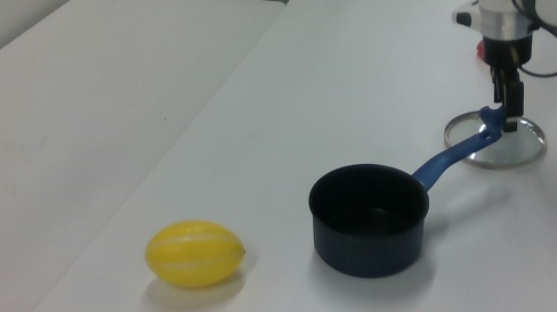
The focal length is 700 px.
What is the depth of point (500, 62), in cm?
109.9
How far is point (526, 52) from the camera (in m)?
1.09
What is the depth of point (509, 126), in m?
1.15
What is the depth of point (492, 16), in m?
1.05
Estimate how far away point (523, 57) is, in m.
1.09
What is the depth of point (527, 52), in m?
1.10
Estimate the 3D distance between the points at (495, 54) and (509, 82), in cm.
5.0
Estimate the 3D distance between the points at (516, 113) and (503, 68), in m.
0.07
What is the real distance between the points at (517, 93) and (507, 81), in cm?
2.9
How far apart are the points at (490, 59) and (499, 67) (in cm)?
1.9
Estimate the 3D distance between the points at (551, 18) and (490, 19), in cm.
14.3
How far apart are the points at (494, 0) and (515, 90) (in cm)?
14.7
